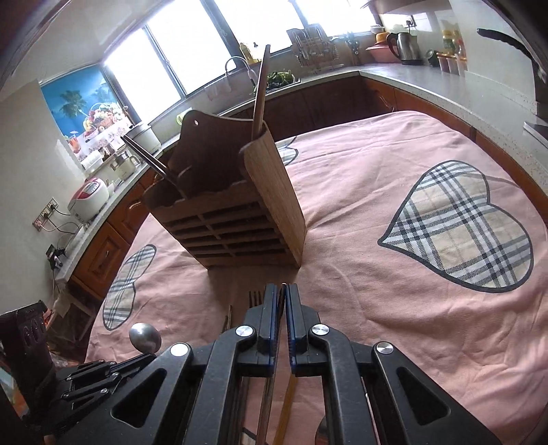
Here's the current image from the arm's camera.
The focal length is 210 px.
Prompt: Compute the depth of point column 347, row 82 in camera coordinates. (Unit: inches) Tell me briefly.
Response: About 35.6 inches.

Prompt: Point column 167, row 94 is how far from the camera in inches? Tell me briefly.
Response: I'd estimate 62.8 inches.

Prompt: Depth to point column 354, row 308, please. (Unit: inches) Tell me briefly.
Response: Maybe 6.8 inches.

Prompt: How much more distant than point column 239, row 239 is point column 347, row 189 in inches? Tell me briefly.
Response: The gap is 2.6 inches.

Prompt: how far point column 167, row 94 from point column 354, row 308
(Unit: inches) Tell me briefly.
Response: Around 94.6 inches.

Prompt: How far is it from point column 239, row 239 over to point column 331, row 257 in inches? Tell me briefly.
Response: roughly 3.9 inches

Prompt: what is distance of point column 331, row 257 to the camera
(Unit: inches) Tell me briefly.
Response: The camera is 8.7 inches from point column 331, row 257.

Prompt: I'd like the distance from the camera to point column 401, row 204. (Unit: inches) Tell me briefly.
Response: Maybe 8.8 inches.

